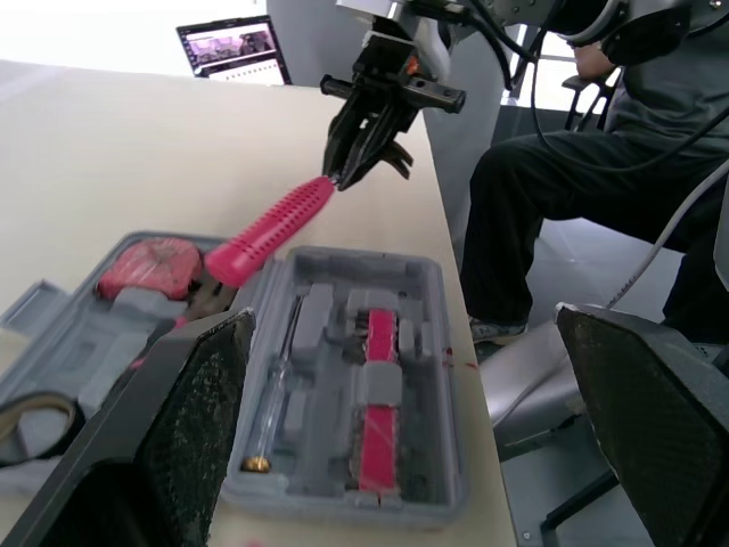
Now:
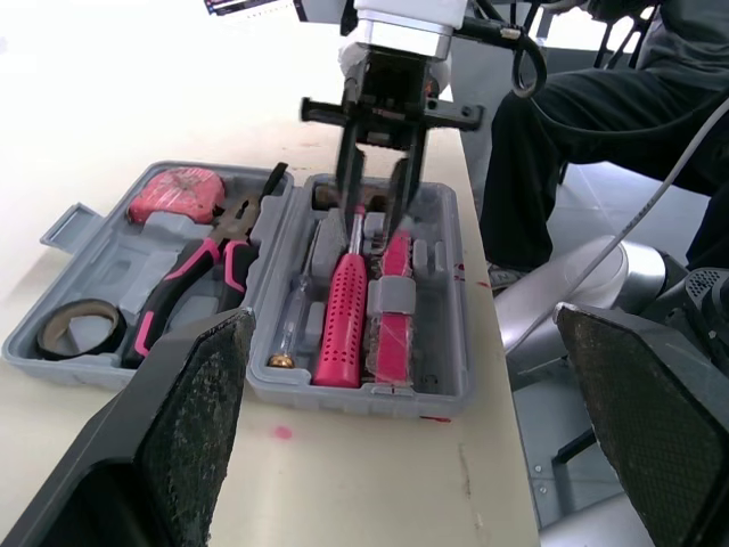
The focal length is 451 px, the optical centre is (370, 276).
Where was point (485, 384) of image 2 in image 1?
[478, 484]
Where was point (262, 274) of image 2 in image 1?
hidden
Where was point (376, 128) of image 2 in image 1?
moved
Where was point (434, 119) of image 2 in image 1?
moved
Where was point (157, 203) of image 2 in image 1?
[130, 277]
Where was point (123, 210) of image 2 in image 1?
[92, 285]
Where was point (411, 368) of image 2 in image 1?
[398, 471]
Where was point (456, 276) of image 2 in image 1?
[444, 362]
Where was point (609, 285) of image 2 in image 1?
hidden
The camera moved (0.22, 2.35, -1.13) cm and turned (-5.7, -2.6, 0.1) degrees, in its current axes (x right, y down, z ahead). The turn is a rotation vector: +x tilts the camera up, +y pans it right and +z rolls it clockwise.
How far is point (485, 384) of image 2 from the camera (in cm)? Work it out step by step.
Same point in image 1: (478, 484)
Lens distortion: small
Without the rotation = (478, 484) rotated by (5.7, 2.6, -0.1) degrees = (495, 434)
Shift in y = 434 - 384 = 50 px
Pixels from centre = 434 - 276 = 158 px
Depth = (focal length * move down - pixels from centre * move ahead) / shift = (451 * 2.35 - 158 * (-1.13)) / 50 = (1059.85 - (-178.54)) / 50 = 1238.39 / 50 = 24.8 cm
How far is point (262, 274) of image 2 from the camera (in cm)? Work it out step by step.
Same point in image 1: hidden, so can't triangulate
Depth ~ 27.0 cm
